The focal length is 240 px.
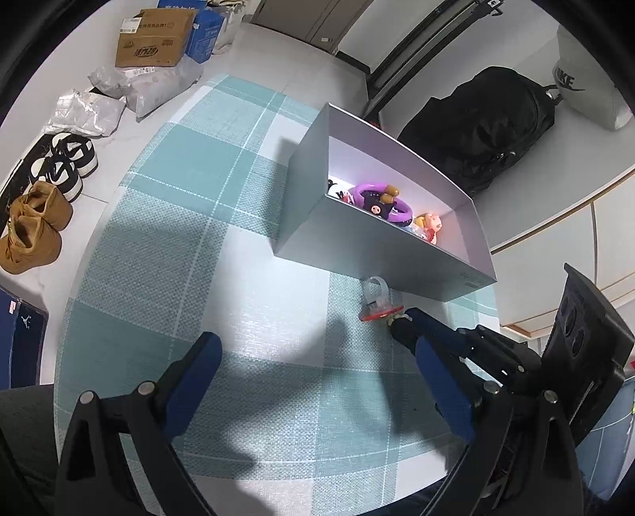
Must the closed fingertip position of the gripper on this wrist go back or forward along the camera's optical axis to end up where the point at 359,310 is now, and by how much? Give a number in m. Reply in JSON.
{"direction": "forward", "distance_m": 0.038}

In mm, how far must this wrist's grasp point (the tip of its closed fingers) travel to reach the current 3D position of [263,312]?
32

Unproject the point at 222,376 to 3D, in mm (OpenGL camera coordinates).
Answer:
(-48, -54, -109)

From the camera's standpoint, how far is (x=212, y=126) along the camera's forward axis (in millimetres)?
162

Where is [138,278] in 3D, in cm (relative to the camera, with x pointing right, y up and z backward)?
(-9.4, -0.4, -10.3)

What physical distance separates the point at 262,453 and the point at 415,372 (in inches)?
5.15

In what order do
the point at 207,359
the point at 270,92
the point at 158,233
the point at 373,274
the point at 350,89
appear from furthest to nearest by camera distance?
the point at 350,89 → the point at 270,92 → the point at 373,274 → the point at 158,233 → the point at 207,359

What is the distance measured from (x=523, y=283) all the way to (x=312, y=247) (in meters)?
0.770

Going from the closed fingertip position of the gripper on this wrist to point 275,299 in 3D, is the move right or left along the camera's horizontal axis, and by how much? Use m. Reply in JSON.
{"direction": "left", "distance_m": 0.024}

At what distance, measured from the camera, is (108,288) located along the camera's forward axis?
0.092 m

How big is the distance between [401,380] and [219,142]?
0.229 m

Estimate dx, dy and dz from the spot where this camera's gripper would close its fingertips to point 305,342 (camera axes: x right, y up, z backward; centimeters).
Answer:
(-0.7, -0.8, -0.9)

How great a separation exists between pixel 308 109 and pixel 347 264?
8.05 inches

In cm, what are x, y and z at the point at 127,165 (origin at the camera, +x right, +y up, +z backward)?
(-54.8, 30.4, -49.7)

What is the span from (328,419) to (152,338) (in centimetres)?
10.8

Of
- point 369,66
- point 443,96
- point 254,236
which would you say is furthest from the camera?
point 369,66

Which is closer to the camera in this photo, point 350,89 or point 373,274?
point 373,274

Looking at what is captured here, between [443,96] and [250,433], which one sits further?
[443,96]

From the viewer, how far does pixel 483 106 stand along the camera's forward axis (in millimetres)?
338

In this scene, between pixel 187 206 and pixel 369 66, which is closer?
pixel 187 206

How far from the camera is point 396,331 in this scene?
0.545 feet

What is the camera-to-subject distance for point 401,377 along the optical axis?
16.4 centimetres

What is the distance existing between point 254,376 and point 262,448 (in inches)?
1.65

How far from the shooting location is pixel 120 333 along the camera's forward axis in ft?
0.291

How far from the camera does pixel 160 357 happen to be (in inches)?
3.80

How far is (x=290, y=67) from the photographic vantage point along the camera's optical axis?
1127 millimetres

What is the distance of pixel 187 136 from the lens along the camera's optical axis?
14.7 centimetres
